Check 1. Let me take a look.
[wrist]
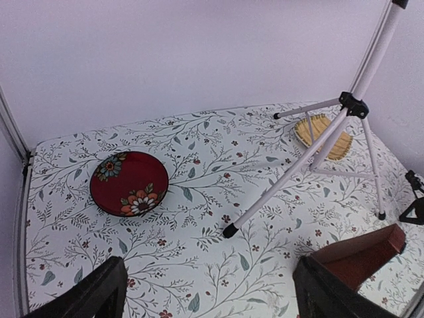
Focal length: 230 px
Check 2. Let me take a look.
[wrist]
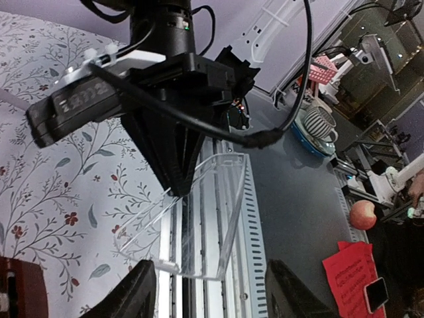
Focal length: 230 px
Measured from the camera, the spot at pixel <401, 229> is seventy-two centimetres away.
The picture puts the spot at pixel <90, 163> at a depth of twenty-nine centimetres.
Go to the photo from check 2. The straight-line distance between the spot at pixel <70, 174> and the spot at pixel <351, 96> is four hundred ninety-three centimetres.
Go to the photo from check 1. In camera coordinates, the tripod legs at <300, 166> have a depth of thirty-six centimetres.
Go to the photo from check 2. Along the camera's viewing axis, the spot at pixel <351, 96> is three hundred ninety-one centimetres out.
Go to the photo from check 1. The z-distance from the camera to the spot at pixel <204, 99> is sixty centimetres.
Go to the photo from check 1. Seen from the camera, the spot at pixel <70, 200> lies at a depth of thirty-nine centimetres.
